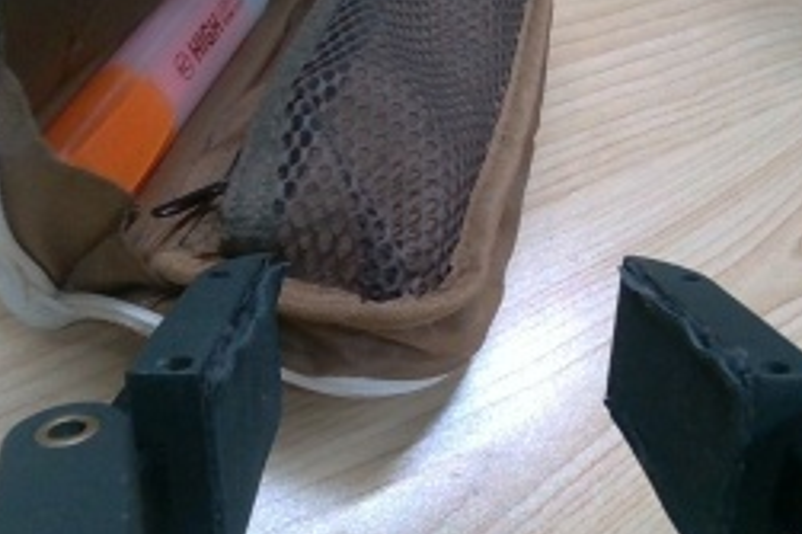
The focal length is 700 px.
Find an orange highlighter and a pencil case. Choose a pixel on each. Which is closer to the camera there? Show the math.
Orange highlighter: pixel (113, 132), depth ≈ 16.5 cm
Pencil case: pixel (343, 164), depth ≈ 14.1 cm
Compare the depths: 14.1 < 16.5
Closer: pencil case
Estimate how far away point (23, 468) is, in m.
0.068
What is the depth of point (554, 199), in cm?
22.5
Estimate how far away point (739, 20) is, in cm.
32.7
